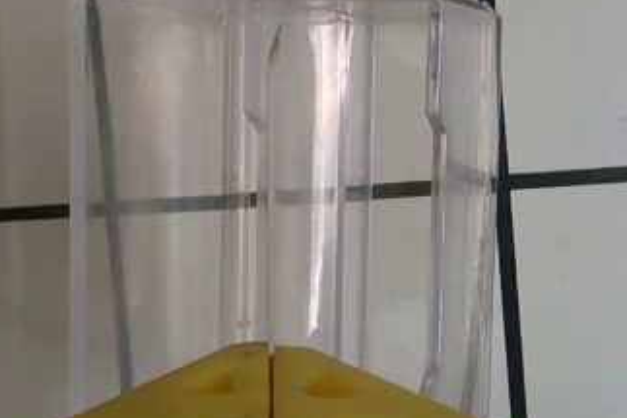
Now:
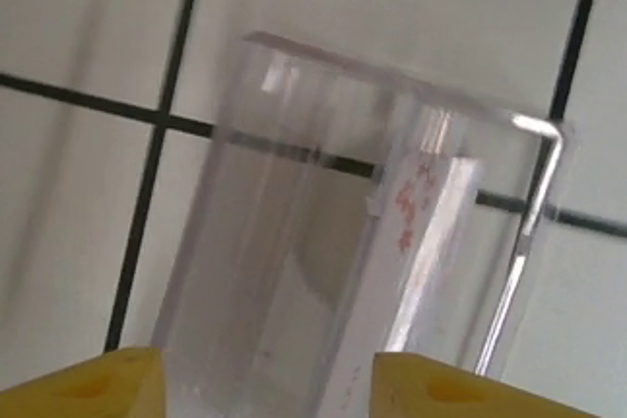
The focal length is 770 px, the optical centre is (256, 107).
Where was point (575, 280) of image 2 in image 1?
[572, 241]
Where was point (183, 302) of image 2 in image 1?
hidden
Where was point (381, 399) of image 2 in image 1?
on the gripper
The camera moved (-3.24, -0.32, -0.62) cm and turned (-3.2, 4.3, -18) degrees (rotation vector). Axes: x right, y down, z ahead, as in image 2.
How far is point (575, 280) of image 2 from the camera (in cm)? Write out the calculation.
In image 1: (572, 241)
Lens distortion: small
With the camera's turn undone = (572, 241) rotated by (3.2, -4.3, 18) degrees = (457, 274)
Disparity in x = 457 - 575 = -118 px
Pixels from centre = 457 - 256 = 201 px
Depth = (focal length * move right - pixels from centre * move ahead) / disparity = (770 * (-3.24) - 201 * (-0.62)) / (-118) = (-2494.8 - (-124.62)) / (-118) = -2370.18 / (-118) = 20.1 cm
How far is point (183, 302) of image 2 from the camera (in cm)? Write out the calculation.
In image 1: hidden, so can't triangulate
Estimated depth ≈ 21.0 cm
